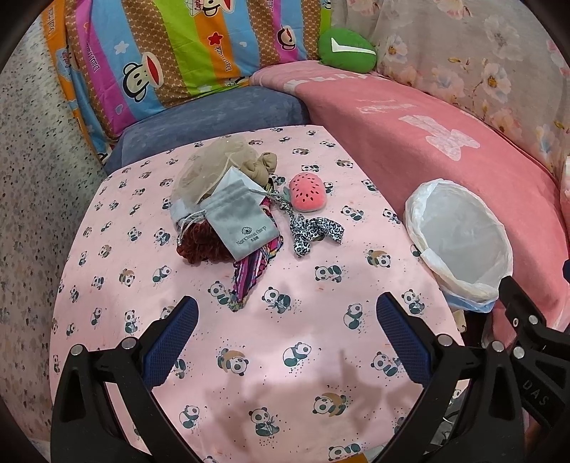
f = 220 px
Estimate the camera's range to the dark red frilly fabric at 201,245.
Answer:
~11.1 inches
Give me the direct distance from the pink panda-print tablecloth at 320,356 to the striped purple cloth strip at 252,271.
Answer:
~5.1 inches
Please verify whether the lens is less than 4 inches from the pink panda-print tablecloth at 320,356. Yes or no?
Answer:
No
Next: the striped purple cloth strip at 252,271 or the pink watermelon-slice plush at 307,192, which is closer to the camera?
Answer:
The striped purple cloth strip
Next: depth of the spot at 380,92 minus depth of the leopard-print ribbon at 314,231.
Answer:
~15.7 inches
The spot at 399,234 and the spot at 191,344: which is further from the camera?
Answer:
The spot at 399,234
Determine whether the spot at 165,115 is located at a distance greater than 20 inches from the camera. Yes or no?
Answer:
Yes
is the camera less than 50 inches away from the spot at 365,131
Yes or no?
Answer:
Yes
